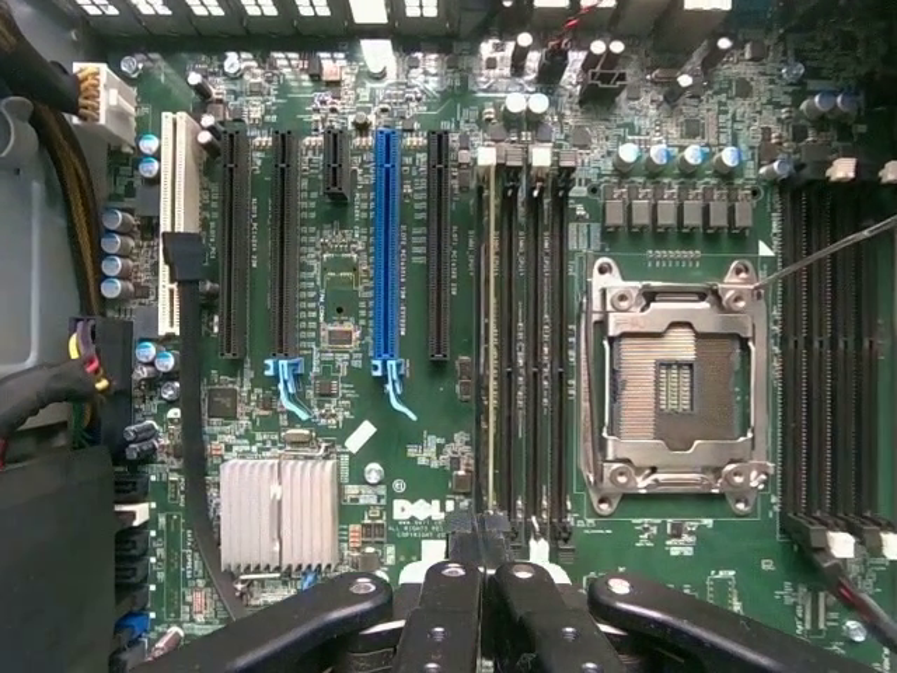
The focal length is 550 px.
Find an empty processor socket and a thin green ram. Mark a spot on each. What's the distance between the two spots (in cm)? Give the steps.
Empty processor socket: at (680, 380), depth: about 22.2 cm
Thin green ram: at (492, 351), depth: about 22.0 cm
Gap in the image plane: about 7.7 cm
Depth gap = 22.2 - 22.0 = 0.2 cm
Distance = sqrt(gap in the image plane^2 + depth gap^2) = sqrt(7.7^2 + 0.2^2) = 7.7 cm
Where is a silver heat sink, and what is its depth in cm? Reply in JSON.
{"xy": [278, 512], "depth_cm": 21.5}
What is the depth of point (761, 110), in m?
0.227
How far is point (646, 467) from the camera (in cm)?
22.1
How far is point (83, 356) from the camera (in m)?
0.176
